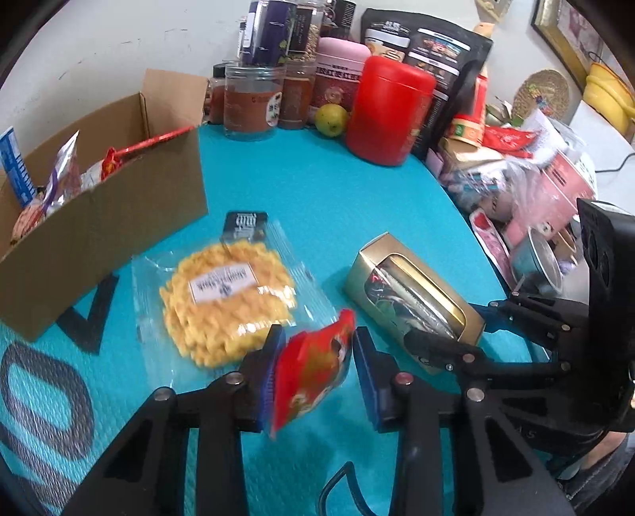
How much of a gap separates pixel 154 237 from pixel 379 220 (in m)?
0.216

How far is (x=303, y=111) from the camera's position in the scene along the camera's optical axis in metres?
0.325

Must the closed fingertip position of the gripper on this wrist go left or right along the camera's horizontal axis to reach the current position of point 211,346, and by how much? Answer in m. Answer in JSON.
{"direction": "left", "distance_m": 0.059}

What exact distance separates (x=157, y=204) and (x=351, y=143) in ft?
0.890

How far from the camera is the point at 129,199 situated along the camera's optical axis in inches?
5.00

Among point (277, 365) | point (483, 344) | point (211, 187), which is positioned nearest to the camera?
point (277, 365)

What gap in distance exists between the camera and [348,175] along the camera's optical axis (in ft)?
0.935

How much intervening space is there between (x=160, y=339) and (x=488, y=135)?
53.9cm

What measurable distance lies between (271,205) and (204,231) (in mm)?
70

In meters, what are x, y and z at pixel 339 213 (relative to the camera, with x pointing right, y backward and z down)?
(0.023, -0.239, -0.055)

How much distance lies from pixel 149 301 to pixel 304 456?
14.7cm

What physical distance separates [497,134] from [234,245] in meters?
0.484

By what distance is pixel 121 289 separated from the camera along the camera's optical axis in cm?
14.8

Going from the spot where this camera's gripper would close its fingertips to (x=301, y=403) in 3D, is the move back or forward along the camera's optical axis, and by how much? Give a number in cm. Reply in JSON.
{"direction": "back", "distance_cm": 4.5}

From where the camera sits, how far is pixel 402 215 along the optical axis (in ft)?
0.845

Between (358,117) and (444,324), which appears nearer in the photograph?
(444,324)

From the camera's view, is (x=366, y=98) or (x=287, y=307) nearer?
(x=287, y=307)

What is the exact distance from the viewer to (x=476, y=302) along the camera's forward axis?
20.1 cm

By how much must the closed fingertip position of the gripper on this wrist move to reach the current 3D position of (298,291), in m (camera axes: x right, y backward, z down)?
(-0.011, -0.030, -0.019)

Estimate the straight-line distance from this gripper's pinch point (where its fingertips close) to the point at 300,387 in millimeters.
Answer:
47

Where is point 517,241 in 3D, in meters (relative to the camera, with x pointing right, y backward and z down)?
(0.296, -0.265, -0.040)

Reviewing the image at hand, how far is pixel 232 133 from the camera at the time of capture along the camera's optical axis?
0.291 meters

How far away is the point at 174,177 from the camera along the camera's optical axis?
0.150 m

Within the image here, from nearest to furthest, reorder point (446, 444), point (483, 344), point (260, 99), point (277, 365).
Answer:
1. point (277, 365)
2. point (446, 444)
3. point (483, 344)
4. point (260, 99)

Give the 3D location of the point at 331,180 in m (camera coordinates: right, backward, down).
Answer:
(0.017, -0.271, -0.102)

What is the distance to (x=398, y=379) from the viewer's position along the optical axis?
7.3 cm

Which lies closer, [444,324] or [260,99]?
[444,324]
